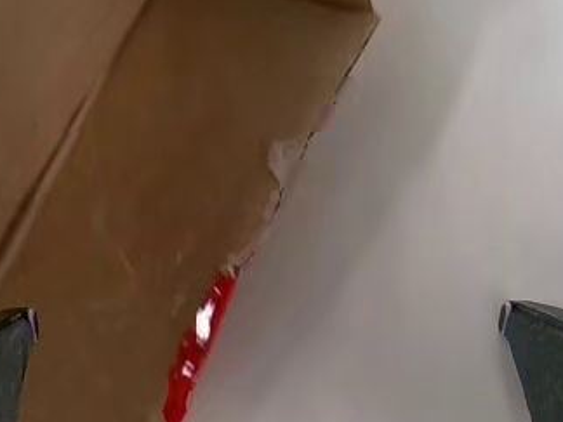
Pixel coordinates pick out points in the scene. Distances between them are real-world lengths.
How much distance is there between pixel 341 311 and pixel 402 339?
0.039ft

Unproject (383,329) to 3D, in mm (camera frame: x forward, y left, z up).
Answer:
(119, -18, -21)

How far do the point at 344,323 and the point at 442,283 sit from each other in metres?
0.019

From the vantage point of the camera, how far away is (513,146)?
0.117 meters

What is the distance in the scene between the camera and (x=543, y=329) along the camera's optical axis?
0.092m

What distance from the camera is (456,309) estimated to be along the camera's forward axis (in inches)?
4.53

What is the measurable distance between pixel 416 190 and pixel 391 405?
0.038 m

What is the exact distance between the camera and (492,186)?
0.383 feet

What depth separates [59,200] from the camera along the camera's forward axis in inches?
5.56

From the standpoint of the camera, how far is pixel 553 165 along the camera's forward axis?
114 mm

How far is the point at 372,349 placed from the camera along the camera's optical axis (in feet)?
0.392

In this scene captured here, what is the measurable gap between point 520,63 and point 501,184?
22mm

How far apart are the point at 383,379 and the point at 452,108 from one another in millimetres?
49

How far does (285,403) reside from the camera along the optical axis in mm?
125

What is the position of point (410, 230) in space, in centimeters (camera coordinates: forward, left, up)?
(12.0, -2.2, -0.4)

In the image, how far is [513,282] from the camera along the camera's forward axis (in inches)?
4.42

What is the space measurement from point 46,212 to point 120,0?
4.7 cm

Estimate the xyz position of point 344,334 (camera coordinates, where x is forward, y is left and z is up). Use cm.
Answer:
(12.2, -1.1, -2.2)
